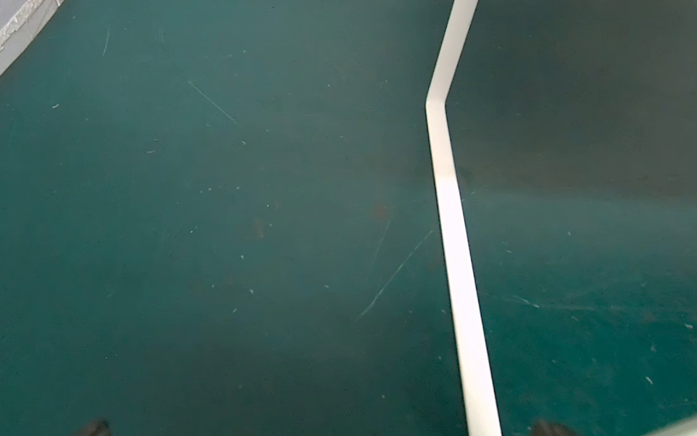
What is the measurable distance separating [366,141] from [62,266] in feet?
0.547

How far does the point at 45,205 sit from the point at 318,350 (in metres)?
0.158

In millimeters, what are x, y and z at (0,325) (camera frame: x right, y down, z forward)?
(-148, 42, 174)

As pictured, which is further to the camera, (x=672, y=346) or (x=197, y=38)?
(x=197, y=38)

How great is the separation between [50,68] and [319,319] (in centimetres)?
25.1

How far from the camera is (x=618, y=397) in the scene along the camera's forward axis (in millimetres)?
176

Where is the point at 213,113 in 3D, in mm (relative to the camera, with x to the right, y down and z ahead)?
(-84, -60, 258)

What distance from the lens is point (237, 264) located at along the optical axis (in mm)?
199

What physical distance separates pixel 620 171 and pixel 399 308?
15.5 cm

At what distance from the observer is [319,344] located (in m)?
0.180

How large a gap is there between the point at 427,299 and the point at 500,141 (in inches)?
4.42

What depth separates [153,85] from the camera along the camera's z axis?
272 mm

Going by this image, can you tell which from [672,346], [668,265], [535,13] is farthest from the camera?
[535,13]

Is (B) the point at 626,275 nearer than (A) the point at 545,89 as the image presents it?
Yes

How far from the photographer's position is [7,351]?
168 millimetres

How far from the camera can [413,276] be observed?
20.1cm

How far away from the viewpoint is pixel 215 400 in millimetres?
164

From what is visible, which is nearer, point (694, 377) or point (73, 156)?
point (694, 377)

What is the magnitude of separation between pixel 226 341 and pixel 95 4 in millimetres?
297

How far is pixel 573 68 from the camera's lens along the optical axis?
0.302 metres

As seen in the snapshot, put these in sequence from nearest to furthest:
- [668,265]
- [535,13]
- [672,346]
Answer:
[672,346] → [668,265] → [535,13]

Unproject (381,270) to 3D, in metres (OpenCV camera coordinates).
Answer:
(0.015, 0.022, 0.201)

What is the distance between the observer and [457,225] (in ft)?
0.718
